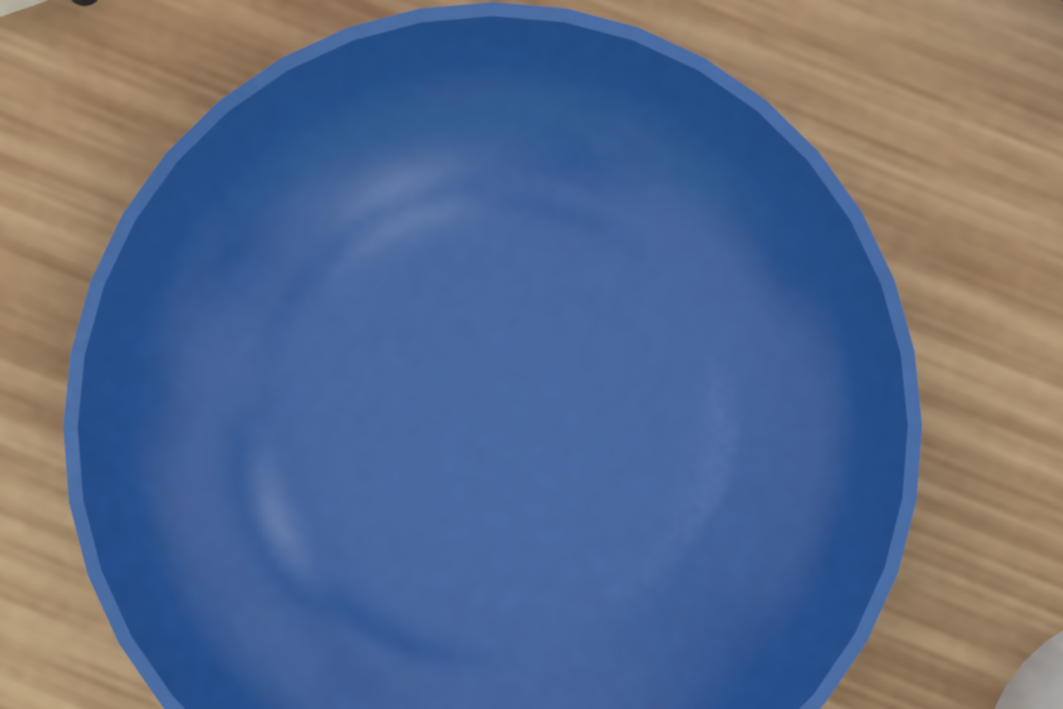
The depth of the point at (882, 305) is 39.5 cm.
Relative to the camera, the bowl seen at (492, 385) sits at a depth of 42.8 cm.
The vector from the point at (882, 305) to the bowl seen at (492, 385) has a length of 9.1 cm.
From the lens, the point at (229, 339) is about 42.0 cm away.
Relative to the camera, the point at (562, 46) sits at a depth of 40.4 cm.
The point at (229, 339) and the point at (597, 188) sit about 8.9 cm from each other.
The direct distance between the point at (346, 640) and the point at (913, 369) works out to 13.8 cm.
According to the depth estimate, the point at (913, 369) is 39.3 cm from the camera.
